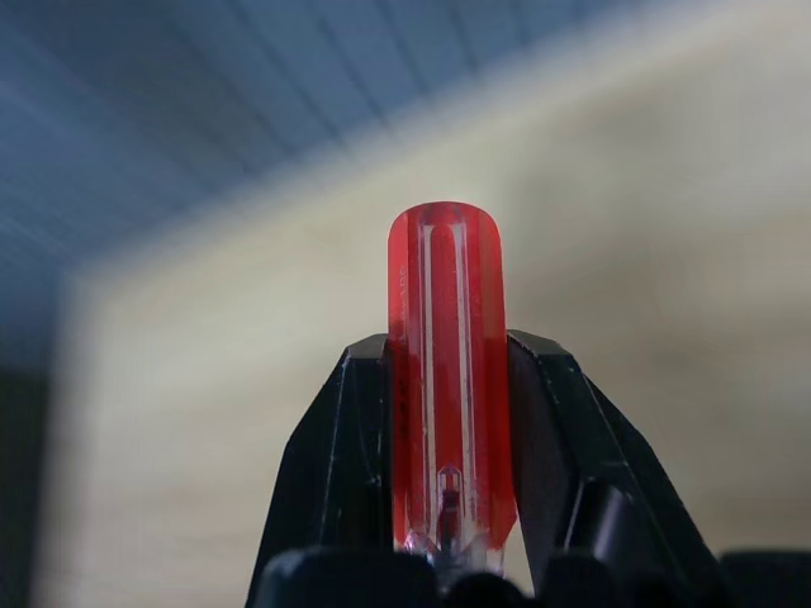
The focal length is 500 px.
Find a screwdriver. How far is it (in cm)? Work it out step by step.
Location: (444, 380)
Edges: (446, 202), (455, 560)
Size in the image = √((455 − 446)² + (560 − 202)²) = 358 px
Real size ≈ 6.7 cm
Distance = focal length × real size / size in the image = 500 × 6.7 / 358 = 9.4 cm
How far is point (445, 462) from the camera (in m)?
0.087
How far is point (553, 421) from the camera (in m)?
0.071
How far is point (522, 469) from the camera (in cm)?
8.5
